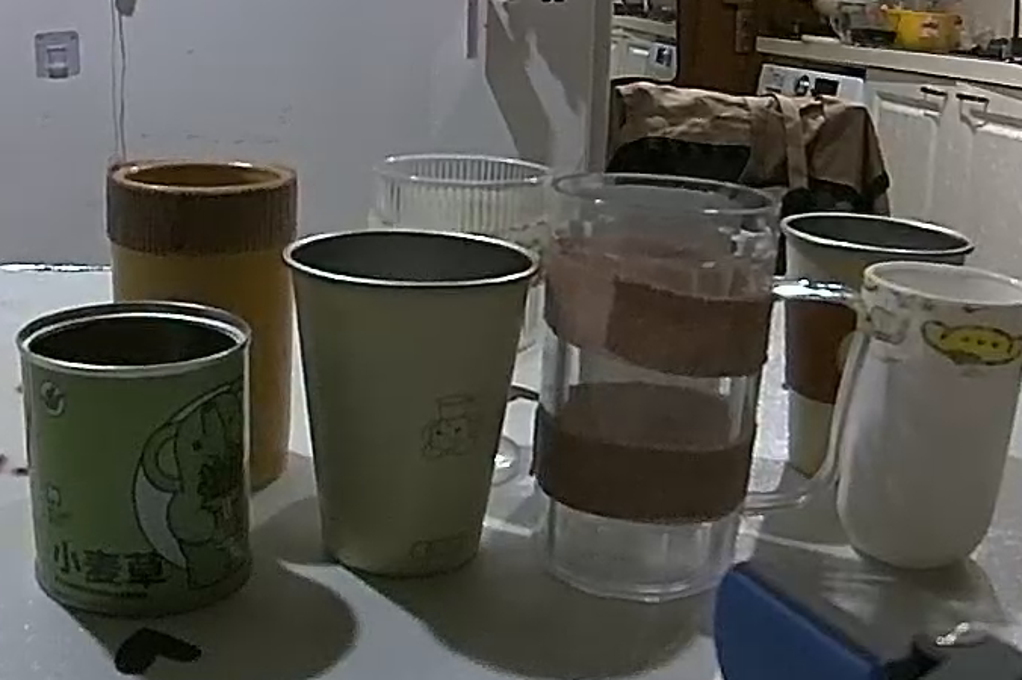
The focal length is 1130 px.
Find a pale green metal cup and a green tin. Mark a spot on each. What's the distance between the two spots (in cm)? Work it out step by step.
Pale green metal cup: pixel (410, 399), depth ≈ 33.5 cm
Green tin: pixel (136, 460), depth ≈ 31.4 cm
Gap in the image plane ≈ 8.0 cm
Depth gap = 33.5 − 31.4 = 2.1 cm
Distance = √(gap in the image plane² + depth gap²) = √(8.0² + 2.1²) = 8.3 cm
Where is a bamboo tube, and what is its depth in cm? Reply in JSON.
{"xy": [201, 284], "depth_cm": 39.3}
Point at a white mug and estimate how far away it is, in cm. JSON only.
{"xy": [935, 414], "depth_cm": 32.9}
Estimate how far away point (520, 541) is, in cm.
38.3
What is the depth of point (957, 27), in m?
2.673
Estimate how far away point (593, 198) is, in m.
0.339
